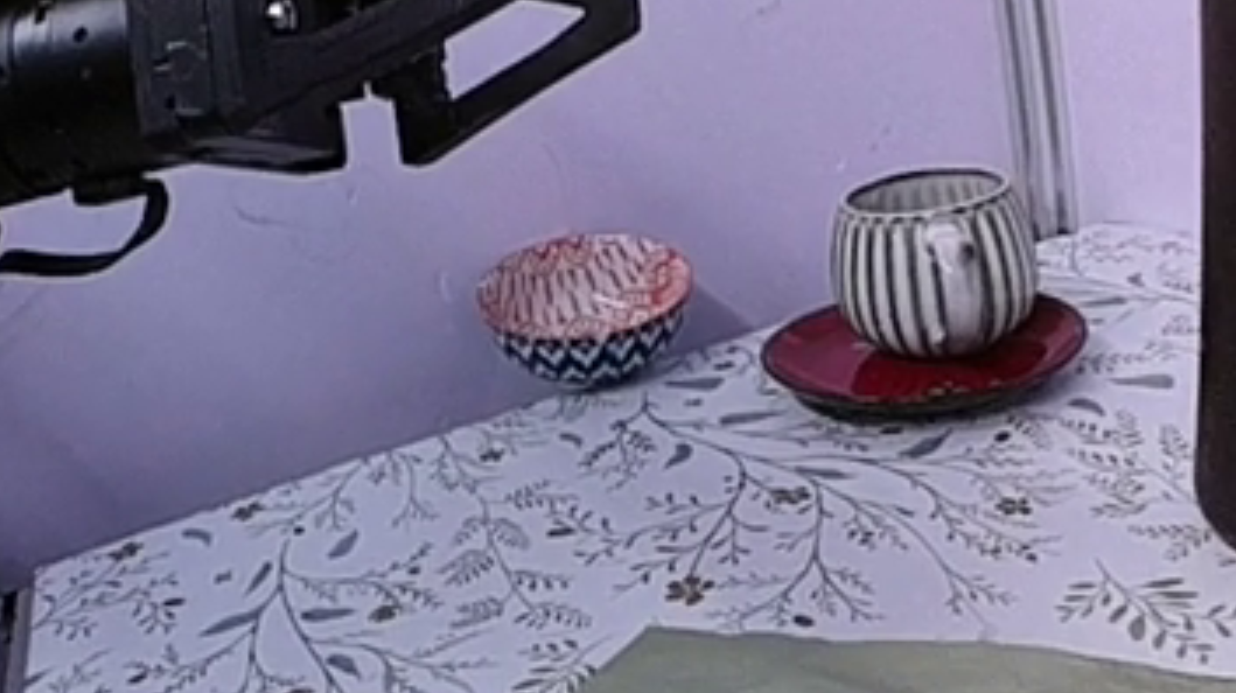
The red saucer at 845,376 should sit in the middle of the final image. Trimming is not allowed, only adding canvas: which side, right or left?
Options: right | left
right
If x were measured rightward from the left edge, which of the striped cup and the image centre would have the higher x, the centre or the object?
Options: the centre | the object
the object
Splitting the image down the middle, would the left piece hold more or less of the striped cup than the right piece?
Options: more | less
less
